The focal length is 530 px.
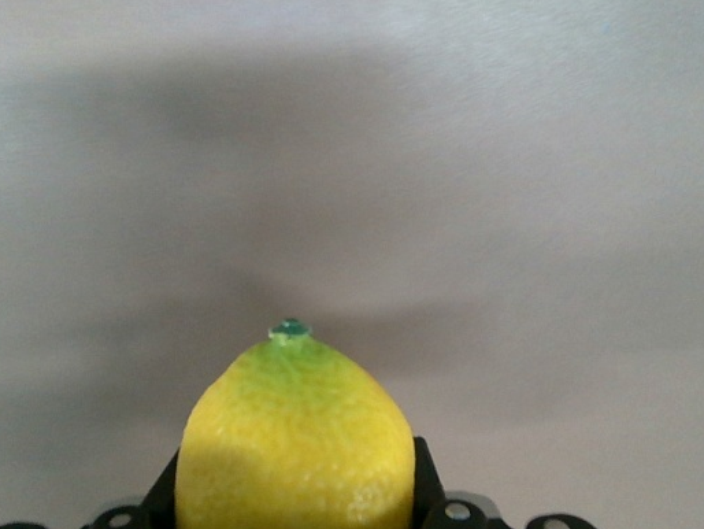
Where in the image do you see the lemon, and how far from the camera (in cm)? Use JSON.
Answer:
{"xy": [296, 461], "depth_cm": 11.2}

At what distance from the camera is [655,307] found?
0.693 feet

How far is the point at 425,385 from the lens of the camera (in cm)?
22.6

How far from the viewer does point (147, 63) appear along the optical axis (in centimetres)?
18.1

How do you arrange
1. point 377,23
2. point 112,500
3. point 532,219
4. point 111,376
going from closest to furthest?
point 377,23, point 532,219, point 111,376, point 112,500

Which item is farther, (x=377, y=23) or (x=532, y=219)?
(x=532, y=219)

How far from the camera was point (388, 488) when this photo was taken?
0.118 metres

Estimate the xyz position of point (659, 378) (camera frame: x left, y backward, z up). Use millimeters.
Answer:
(-129, -223, -48)

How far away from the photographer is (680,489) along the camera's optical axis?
0.801ft

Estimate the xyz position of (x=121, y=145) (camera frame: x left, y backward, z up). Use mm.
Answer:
(84, -191, 43)

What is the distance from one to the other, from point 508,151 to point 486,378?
0.095 metres

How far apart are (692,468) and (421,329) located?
143 millimetres

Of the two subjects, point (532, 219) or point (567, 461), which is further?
point (567, 461)

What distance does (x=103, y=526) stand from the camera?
0.356ft

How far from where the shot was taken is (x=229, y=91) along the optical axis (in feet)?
0.603

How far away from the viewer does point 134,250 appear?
20.6 centimetres

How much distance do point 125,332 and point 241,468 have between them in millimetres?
129

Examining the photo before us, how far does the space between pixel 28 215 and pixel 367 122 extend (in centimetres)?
13.5
